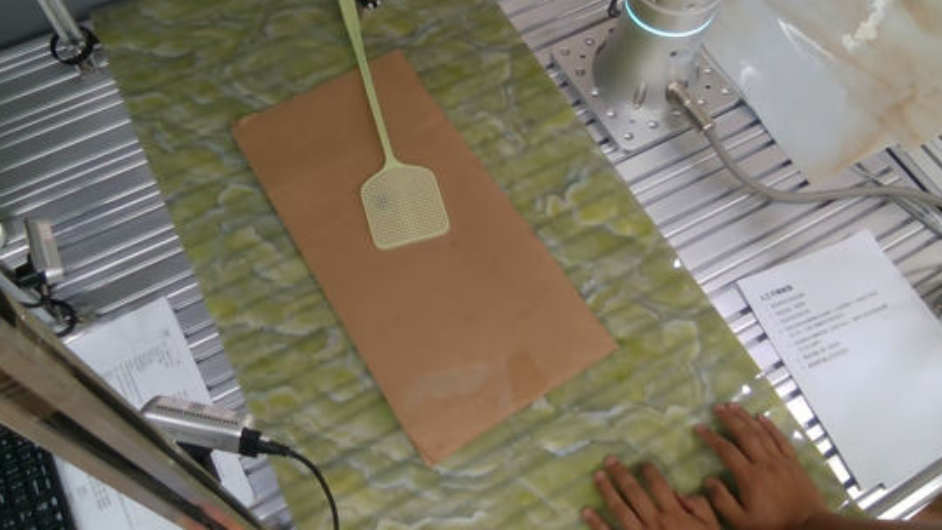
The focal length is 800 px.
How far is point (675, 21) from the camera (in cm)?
106.4
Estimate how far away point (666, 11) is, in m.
1.051
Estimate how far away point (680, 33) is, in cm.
108.5
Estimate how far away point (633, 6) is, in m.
1.089
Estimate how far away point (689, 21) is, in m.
1.066
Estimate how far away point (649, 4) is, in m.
1.059
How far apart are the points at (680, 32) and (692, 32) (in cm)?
1.9
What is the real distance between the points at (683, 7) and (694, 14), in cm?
2.4
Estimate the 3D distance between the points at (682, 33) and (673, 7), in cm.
5.3
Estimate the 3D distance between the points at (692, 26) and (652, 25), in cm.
5.3
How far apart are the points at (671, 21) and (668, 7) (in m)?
0.025
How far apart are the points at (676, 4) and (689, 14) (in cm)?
2.8
